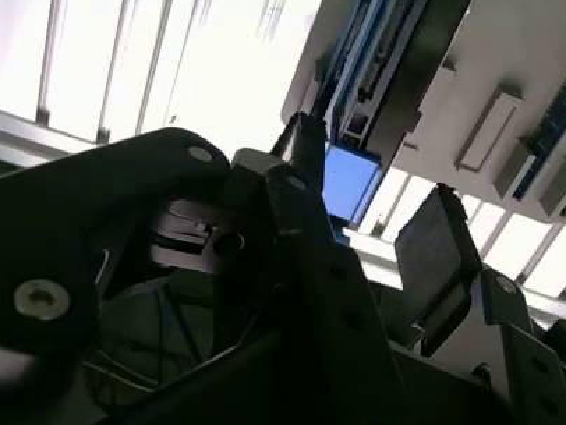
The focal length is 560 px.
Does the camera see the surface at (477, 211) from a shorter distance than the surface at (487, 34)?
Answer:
no
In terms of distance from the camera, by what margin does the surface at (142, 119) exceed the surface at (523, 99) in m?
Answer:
0.049
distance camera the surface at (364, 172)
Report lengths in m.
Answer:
0.200
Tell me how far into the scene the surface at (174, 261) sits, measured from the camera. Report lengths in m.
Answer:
0.105
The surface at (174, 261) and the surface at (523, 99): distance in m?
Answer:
0.285
